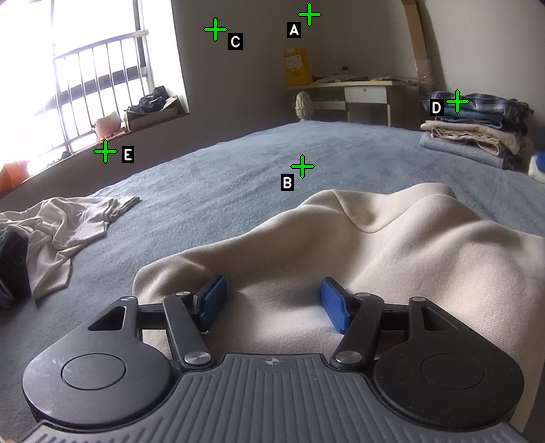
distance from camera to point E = 1082 millimetres
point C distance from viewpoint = 1193 millimetres
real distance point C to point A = 798 millimetres
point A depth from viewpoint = 1449 millimetres
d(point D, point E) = 1438 millimetres
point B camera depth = 478 millimetres
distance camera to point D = 379 millimetres
